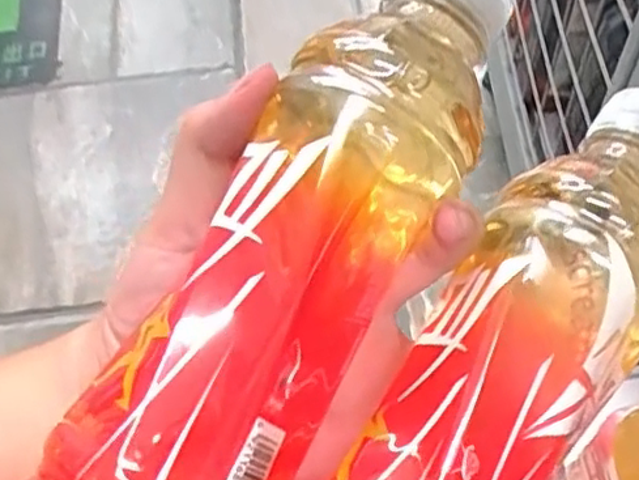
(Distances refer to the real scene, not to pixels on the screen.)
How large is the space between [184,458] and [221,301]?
43mm

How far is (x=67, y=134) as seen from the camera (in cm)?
98.9

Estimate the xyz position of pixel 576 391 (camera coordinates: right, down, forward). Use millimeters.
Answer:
(77, 45, 229)

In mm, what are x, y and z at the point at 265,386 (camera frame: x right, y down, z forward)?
(-14, 40, 210)

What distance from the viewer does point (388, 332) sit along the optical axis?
274mm

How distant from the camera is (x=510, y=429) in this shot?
22.4 centimetres

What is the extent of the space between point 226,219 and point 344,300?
1.60 inches

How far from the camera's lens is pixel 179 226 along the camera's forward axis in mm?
257

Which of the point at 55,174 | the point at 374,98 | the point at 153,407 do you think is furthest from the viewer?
the point at 55,174

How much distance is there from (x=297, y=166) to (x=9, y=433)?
138 millimetres

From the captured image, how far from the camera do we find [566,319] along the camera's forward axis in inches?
9.18

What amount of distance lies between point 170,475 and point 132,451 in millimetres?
12

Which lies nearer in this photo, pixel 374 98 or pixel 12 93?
pixel 374 98

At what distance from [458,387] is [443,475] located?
2.7cm

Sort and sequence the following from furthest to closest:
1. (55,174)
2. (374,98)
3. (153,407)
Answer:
(55,174) > (374,98) > (153,407)

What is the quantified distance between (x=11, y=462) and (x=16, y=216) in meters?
0.691

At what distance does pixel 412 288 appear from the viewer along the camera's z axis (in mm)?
272

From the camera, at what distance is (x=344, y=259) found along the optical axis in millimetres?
222

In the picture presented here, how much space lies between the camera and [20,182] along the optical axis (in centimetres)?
88.4

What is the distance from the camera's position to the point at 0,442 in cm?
26.5

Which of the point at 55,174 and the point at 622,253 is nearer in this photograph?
the point at 622,253

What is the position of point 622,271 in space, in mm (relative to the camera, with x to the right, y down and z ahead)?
(92, 10, 234)
